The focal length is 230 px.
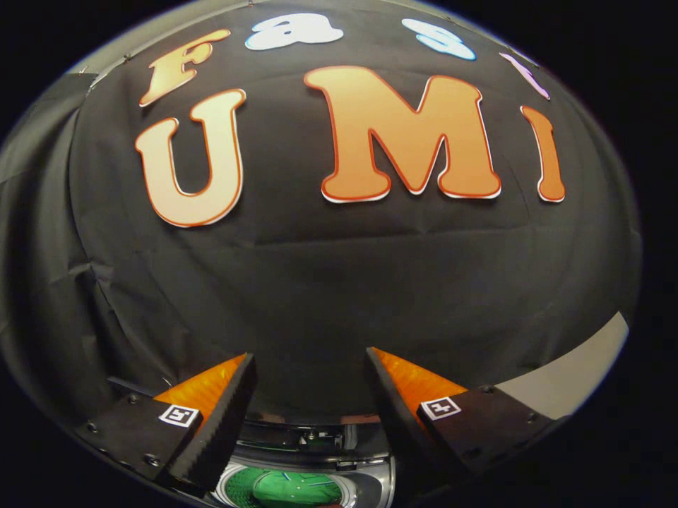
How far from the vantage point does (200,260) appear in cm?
46.6

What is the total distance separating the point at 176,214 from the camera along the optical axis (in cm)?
42.6

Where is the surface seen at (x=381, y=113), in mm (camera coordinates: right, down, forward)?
(88, -295, 348)

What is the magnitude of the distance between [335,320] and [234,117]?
53.8 centimetres

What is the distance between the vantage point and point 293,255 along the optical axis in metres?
0.449

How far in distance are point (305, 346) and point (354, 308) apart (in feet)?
0.538

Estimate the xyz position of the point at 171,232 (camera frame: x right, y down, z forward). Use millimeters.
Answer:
(-398, -65, 449)

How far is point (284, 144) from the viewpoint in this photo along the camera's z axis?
37.8cm

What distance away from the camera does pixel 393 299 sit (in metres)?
0.464

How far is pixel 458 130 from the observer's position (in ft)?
1.124

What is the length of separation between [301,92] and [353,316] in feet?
1.765

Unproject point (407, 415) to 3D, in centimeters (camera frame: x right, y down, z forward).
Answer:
(3.2, 7.6, 7.0)

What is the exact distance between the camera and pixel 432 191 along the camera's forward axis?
1.302 feet

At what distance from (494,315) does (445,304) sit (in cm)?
16.8

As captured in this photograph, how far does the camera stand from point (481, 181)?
0.376 metres

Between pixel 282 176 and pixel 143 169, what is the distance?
38.6 cm

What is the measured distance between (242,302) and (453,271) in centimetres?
47.3

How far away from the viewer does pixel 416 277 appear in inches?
17.71
